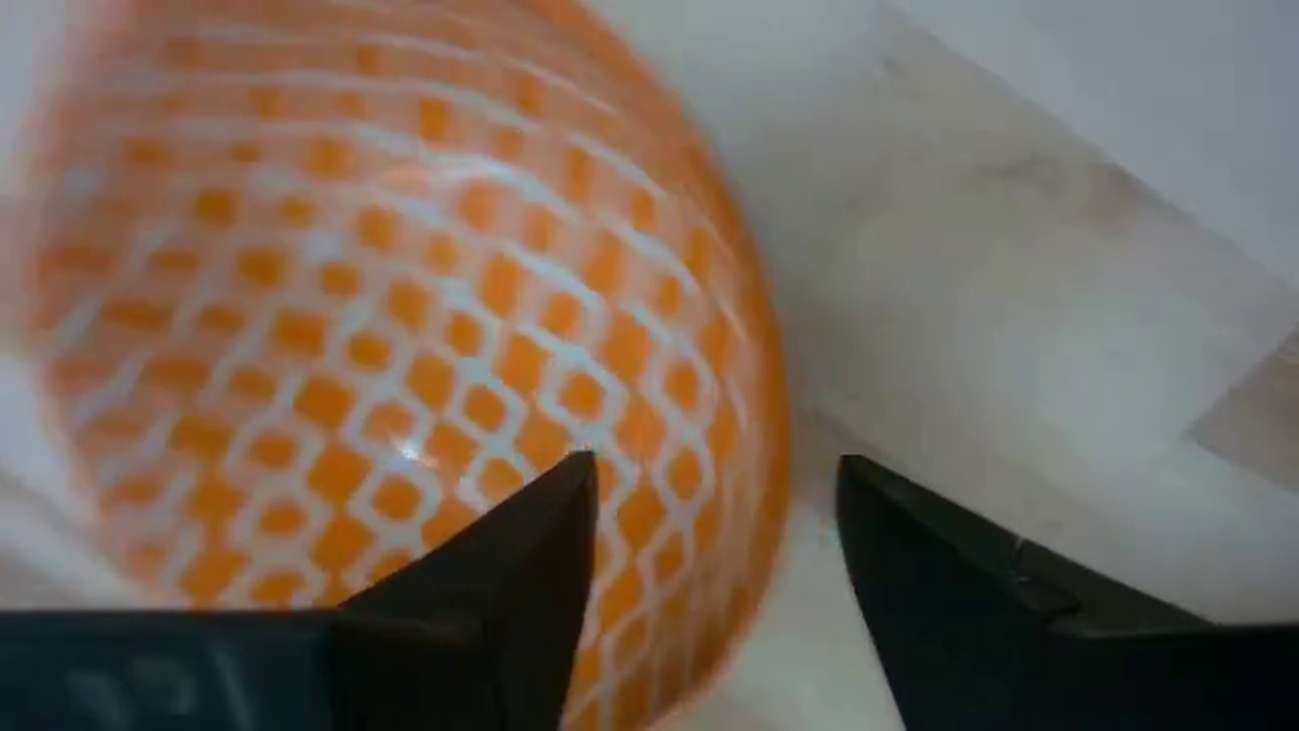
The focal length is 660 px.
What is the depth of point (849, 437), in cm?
13.0
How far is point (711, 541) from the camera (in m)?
0.138
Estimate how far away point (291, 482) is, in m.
0.144
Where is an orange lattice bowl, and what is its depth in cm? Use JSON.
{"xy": [398, 277], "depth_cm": 13.8}
